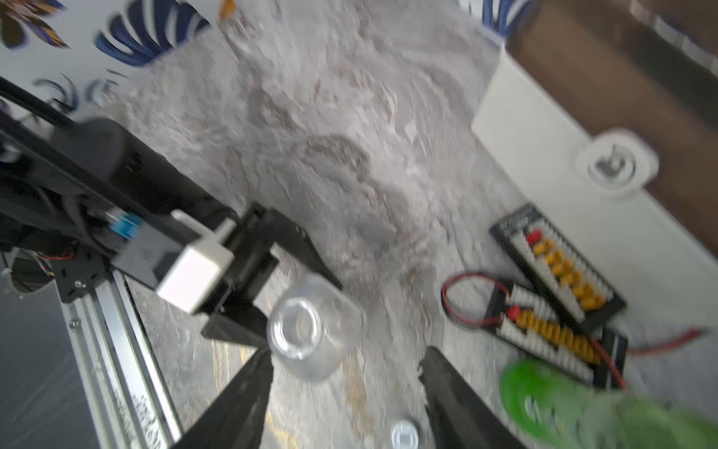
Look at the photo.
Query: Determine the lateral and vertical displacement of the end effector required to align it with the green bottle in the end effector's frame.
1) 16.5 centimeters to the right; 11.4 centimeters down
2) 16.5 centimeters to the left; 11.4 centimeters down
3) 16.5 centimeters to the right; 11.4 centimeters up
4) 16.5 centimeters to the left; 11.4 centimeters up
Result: 1
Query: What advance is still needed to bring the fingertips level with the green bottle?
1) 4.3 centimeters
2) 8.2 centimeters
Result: 1
